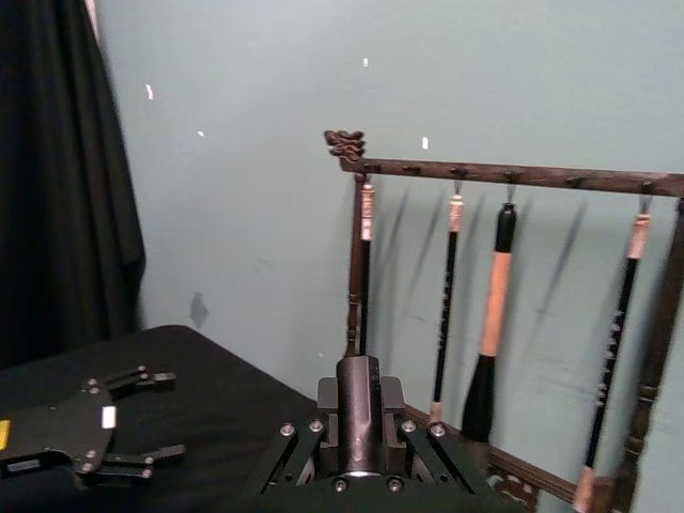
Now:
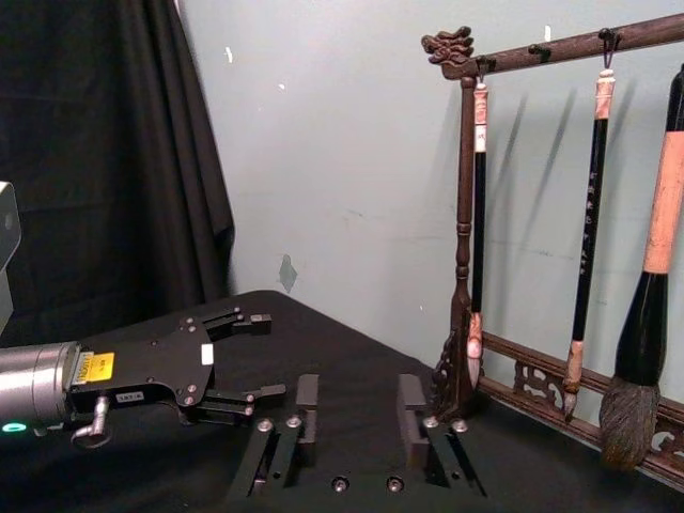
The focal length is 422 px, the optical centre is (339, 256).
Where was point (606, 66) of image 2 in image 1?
[457, 192]
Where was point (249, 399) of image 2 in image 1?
[148, 461]
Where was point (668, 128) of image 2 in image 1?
[495, 249]
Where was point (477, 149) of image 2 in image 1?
[363, 237]
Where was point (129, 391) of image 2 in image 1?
[24, 460]
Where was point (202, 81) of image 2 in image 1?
[119, 111]
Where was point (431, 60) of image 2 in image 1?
[331, 151]
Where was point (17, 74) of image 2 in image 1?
out of view
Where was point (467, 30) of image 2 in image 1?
[360, 134]
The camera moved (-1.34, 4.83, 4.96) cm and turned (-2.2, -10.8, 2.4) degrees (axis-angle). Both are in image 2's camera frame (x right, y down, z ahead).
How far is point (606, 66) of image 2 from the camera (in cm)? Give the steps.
In image 1: (457, 192)
Lens distortion: small
Corrected for the turn = (457, 192) rotated by (2.2, 10.8, -2.4) degrees = (546, 163)
Parallax in y = 163 - 66 = 97 px
Pixels from centre = 163 - 256 = -93 px
Depth = (focal length * move down - pixels from centre * move ahead) / parallax = (422 * 4.83 - (-93) * 4.96) / 97 = (2038.26 - (-461.28)) / 97 = 2499.54 / 97 = 25.8 cm
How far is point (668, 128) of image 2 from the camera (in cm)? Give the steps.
In image 1: (495, 249)
Lens distortion: small
Corrected for the turn = (495, 249) rotated by (2.2, 10.8, -2.4) degrees = (593, 222)
Parallax in y = 222 - 128 = 94 px
Pixels from centre = 222 - 256 = -34 px
Depth = (focal length * move down - pixels from centre * move ahead) / parallax = (422 * 4.83 - (-34) * 4.96) / 94 = (2038.26 - (-168.64)) / 94 = 2206.9 / 94 = 23.5 cm
